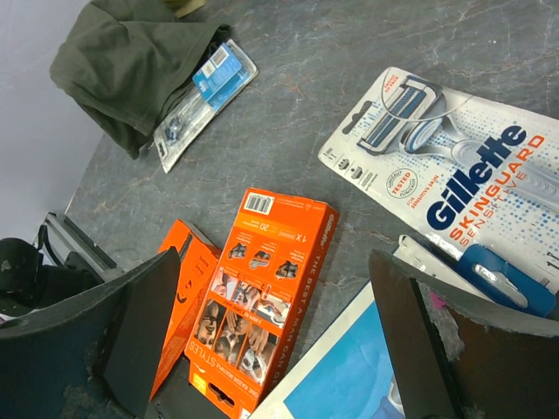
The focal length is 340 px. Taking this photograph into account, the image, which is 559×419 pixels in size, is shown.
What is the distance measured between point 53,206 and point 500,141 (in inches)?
32.52

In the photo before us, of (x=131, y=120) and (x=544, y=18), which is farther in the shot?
(x=131, y=120)

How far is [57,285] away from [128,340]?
18.10 inches

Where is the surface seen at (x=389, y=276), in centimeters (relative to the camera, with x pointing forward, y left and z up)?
(12.5, -4.1, -2.4)

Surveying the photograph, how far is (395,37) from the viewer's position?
33.1 cm

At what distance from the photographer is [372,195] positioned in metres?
0.268

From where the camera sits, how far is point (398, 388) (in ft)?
0.381

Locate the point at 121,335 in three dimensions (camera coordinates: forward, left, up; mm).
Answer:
(95, 44, -35)

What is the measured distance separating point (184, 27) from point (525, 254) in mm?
513

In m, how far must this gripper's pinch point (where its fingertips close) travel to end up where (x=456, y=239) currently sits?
0.137

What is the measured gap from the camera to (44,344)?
0.210 feet

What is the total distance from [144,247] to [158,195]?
0.255 feet

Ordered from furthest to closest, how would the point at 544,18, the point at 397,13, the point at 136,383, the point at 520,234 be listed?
the point at 397,13 > the point at 544,18 > the point at 520,234 > the point at 136,383

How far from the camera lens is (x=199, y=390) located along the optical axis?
12.74 inches

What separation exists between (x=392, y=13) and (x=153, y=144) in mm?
392

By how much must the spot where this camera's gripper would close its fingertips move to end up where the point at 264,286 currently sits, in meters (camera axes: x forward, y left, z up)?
(0.146, 0.010, -0.045)

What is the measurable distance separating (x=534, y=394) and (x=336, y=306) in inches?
8.83

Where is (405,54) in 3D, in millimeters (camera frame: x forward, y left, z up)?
(317, -120, 146)

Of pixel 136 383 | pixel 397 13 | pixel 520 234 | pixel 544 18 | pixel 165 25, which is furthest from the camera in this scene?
pixel 165 25

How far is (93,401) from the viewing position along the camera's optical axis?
0.266ft

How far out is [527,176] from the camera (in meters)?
0.205

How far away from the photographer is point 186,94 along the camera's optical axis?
20.11 inches

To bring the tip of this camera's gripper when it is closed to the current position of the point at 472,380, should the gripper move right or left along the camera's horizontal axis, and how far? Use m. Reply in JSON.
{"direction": "right", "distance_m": 0.043}

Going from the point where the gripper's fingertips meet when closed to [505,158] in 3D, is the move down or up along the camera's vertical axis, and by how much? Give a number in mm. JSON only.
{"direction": "up", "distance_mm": 54}

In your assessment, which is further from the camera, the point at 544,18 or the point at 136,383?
the point at 544,18

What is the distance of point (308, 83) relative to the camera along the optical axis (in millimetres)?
382

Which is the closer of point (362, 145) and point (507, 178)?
point (507, 178)
